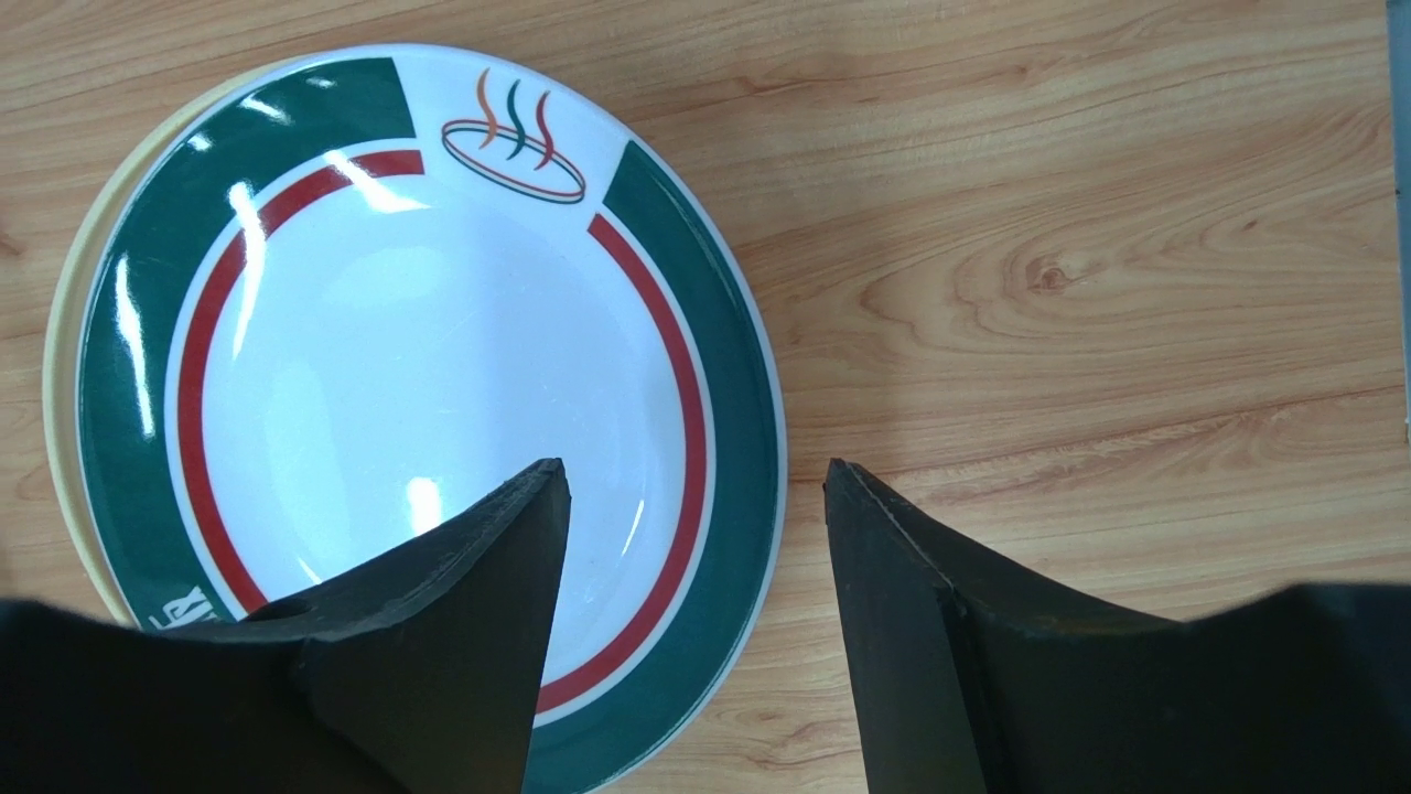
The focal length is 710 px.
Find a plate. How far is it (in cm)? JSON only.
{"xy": [413, 293], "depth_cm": 19.8}
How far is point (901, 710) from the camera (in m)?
0.091
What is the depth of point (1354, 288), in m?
0.179
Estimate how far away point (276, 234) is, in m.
0.196
